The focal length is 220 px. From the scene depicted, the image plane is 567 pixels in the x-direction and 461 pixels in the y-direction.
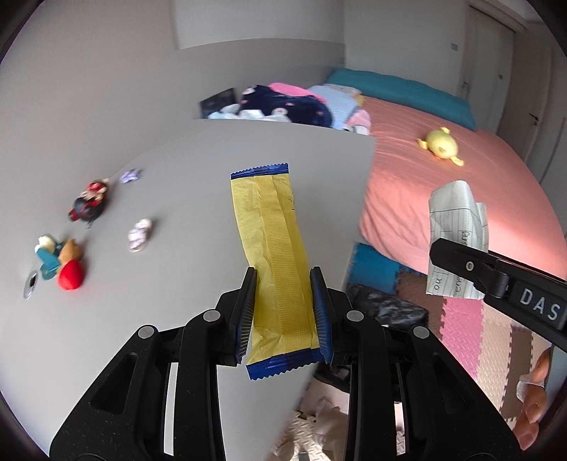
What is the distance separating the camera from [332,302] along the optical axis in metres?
0.087

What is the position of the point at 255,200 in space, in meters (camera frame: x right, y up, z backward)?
(-0.019, 0.018, -0.142)

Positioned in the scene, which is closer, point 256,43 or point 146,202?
point 146,202

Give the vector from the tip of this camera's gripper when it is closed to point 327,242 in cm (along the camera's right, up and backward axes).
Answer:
(4.4, 2.0, -9.2)

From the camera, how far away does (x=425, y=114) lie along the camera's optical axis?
4.394 ft

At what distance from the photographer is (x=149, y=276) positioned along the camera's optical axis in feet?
0.660

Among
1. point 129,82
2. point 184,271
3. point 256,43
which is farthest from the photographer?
point 256,43

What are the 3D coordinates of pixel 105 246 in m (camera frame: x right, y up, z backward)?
(-0.252, -0.027, -0.230)

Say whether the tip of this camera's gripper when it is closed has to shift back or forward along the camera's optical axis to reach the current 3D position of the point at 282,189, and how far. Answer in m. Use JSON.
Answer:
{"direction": "forward", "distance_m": 0.024}

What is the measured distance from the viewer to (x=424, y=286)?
0.906 meters

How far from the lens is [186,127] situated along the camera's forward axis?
0.487 meters

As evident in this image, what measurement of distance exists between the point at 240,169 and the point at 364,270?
886mm

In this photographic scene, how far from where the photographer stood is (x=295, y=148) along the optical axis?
1.168 ft

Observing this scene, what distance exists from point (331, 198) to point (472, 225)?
0.178 meters

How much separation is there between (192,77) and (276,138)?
0.357 meters

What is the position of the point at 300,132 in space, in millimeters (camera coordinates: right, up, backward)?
(31, 186, -400)

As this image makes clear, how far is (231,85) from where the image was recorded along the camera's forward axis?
619mm

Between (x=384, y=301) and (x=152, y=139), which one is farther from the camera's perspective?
(x=384, y=301)

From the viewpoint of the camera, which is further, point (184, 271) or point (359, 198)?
point (359, 198)

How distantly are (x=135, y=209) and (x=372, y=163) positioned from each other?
0.378m

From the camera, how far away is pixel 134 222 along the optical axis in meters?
0.259

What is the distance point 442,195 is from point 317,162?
0.223 meters

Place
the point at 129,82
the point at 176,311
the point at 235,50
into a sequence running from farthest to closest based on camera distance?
the point at 235,50 > the point at 129,82 > the point at 176,311

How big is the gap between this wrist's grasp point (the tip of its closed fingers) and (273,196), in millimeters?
58

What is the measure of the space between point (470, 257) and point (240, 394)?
180mm

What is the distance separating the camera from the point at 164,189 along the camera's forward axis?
305mm

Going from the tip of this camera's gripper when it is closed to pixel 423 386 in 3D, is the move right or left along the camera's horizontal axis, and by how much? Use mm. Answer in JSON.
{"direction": "right", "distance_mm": 41}
